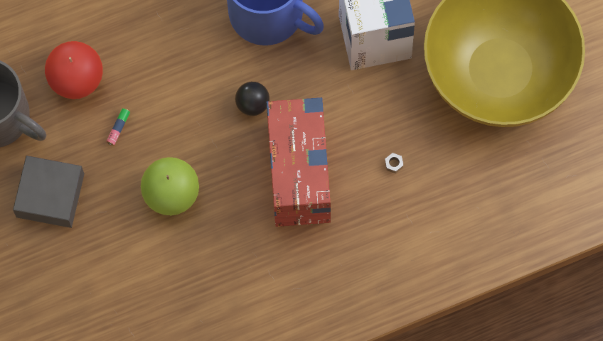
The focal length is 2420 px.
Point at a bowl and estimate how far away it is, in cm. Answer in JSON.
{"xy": [504, 57], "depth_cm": 281.0}
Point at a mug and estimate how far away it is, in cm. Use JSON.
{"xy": [15, 109], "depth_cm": 272.0}
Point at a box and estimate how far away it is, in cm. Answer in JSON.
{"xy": [377, 31], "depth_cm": 270.4}
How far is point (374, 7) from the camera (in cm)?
270.5
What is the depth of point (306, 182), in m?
2.686
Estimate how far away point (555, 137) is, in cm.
278.5
